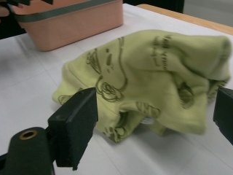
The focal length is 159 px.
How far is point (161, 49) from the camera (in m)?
0.143
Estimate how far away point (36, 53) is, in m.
0.378
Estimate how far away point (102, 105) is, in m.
0.195
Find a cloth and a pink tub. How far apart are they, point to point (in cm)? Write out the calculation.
Cloth: at (151, 79), depth ≈ 16.0 cm
Pink tub: at (70, 22), depth ≈ 37.0 cm
Gap across the image ≈ 22.8 cm
Depth gap = 37.0 - 16.0 = 21.0 cm
Straight-line distance = √(gap across the image² + depth gap²) = √(22.8² + 21.0²) = 31.0 cm
